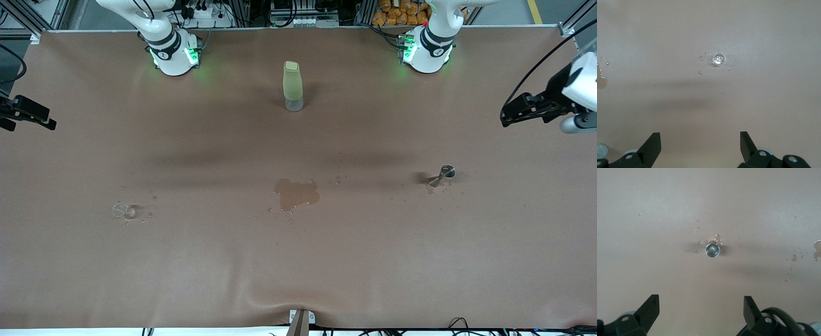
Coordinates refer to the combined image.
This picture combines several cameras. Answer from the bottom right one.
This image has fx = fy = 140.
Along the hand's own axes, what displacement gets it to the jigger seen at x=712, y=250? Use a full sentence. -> The TCP reaches the jigger seen at x=712, y=250 after a tool-frame translation of 1.5 centimetres right, 2.8 centimetres up and 32.3 centimetres forward.
